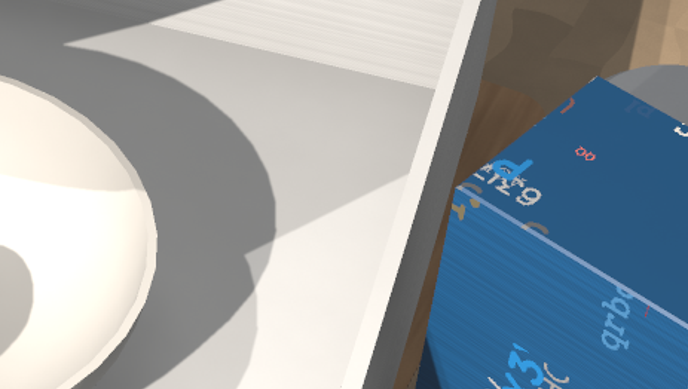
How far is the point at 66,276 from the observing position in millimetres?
687

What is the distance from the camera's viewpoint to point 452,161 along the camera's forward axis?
734 mm

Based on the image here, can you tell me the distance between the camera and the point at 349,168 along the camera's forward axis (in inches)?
30.40

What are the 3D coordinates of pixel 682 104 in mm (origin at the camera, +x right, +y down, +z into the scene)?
(108, -29, 653)

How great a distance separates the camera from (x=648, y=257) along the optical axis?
1.742 ft

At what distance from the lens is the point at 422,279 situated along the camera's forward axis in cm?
72.4

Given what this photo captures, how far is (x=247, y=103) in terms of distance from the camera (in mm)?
794

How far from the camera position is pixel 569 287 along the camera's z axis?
0.534 meters

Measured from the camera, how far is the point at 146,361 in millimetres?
688

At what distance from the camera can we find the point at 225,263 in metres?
0.727

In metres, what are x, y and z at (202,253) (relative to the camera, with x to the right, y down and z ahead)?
(-0.051, 0.021, 0.730)
